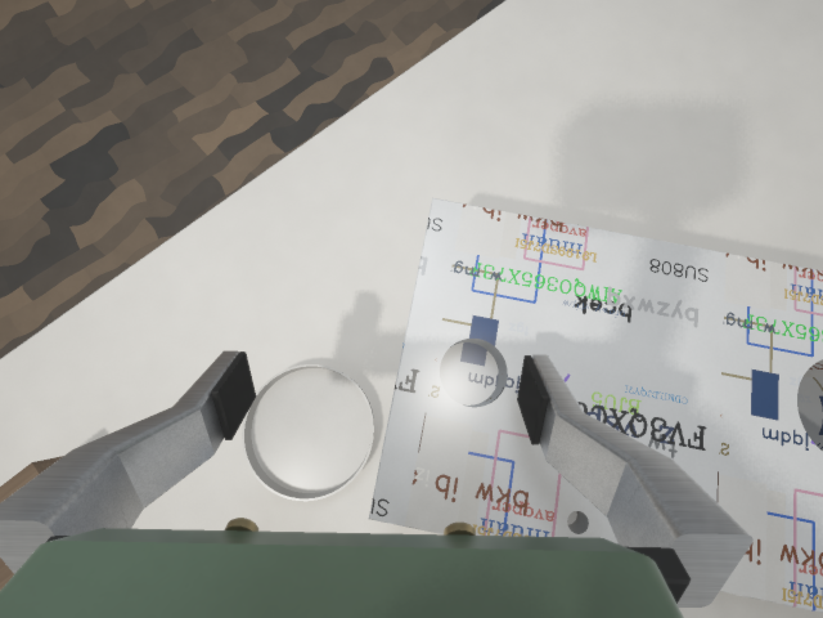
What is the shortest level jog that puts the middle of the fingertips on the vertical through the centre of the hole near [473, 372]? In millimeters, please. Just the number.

31

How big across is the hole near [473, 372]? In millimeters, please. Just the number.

25

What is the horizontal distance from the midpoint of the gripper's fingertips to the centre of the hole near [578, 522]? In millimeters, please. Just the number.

82

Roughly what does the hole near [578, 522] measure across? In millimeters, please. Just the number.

7

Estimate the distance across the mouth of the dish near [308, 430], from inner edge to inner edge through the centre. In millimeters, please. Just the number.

64

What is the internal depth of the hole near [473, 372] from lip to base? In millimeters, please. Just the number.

14

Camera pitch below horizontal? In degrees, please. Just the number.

79

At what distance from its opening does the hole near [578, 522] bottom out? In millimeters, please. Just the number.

9

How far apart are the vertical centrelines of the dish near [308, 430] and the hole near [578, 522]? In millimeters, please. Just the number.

110

